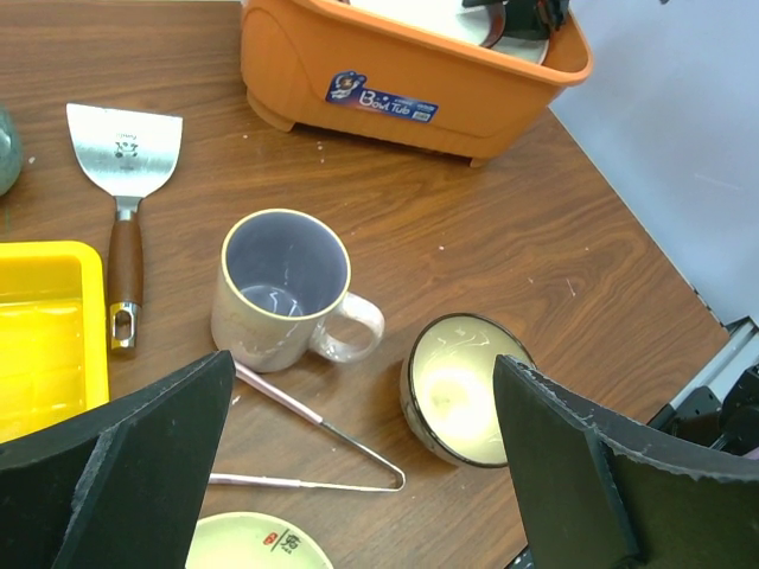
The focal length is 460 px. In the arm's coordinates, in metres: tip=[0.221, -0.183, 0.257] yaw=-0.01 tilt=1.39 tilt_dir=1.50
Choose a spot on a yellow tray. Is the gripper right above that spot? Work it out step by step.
Yellow tray: at (53, 362)
Going straight down, the gripper lands at: (261, 475)
Gap right in the image ≈ -0.156 m
Gap up in the image ≈ 0.067 m
Image right, in the arm's axes = (cos(yaw), sin(yaw)) = (cos(-0.01), sin(-0.01)) = (1.000, -0.010)
Image up, in the arm's axes = (-sin(yaw), cos(yaw)) = (0.010, 1.000)
Move = gap right * image right + gap up * image up = -0.156 * (1.000, -0.010) + 0.067 * (0.010, 1.000) = (-0.155, 0.069) m
Target = tip + move = (0.221, -0.183) + (-0.155, 0.069) = (0.066, -0.114) m
Length of the move = sqrt((-0.155)^2 + 0.069^2) = 0.170 m
Lined up (within 0.02 m)? 0.170 >= 0.02, so no
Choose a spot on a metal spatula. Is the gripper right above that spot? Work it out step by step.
Metal spatula: at (127, 148)
Going straight down, the gripper lands at: (261, 475)
Gap right in the image ≈ -0.157 m
Gap up in the image ≈ 0.261 m
Image right, in the arm's axes = (cos(yaw), sin(yaw)) = (cos(-0.01), sin(-0.01)) = (1.000, -0.010)
Image up, in the arm's axes = (-sin(yaw), cos(yaw)) = (0.010, 1.000)
Move = gap right * image right + gap up * image up = -0.157 * (1.000, -0.010) + 0.261 * (0.010, 1.000) = (-0.154, 0.263) m
Target = tip + move = (0.221, -0.183) + (-0.154, 0.263) = (0.067, 0.080) m
Length of the move = sqrt((-0.154)^2 + 0.263^2) = 0.305 m
Lined up (within 0.02 m)? 0.305 >= 0.02, so no
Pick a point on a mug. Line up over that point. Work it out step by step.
Mug: at (282, 279)
Going straight down, the gripper lands at: (261, 475)
Gap right in the image ≈ -0.006 m, ignoring height (the point only appears right of the landing spot because of the viewpoint)
Gap up in the image ≈ 0.154 m
Image right, in the arm's axes = (cos(yaw), sin(yaw)) = (cos(-0.01), sin(-0.01)) = (1.000, -0.010)
Image up, in the arm's axes = (-sin(yaw), cos(yaw)) = (0.010, 1.000)
Move = gap right * image right + gap up * image up = -0.006 * (1.000, -0.010) + 0.154 * (0.010, 1.000) = (-0.004, 0.154) m
Target = tip + move = (0.221, -0.183) + (-0.004, 0.154) = (0.217, -0.029) m
Length of the move = sqrt((-0.004)^2 + 0.154^2) = 0.154 m
Lined up before moving (within 0.02 m)? 0.154 >= 0.02, so no
